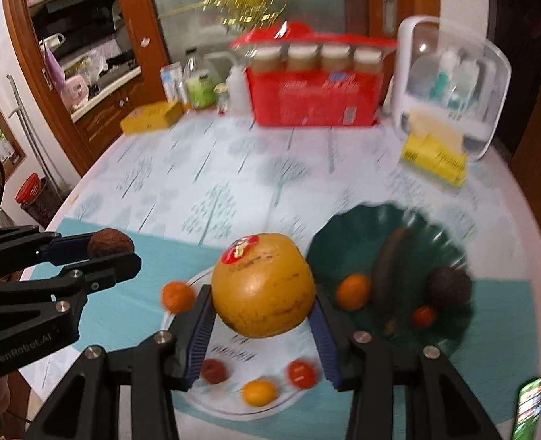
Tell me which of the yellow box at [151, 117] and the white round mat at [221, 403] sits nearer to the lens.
The white round mat.
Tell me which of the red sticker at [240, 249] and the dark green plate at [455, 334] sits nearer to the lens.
The red sticker.
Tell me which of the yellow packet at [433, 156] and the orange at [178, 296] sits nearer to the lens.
The orange.
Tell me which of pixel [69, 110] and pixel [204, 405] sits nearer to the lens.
Pixel [204, 405].
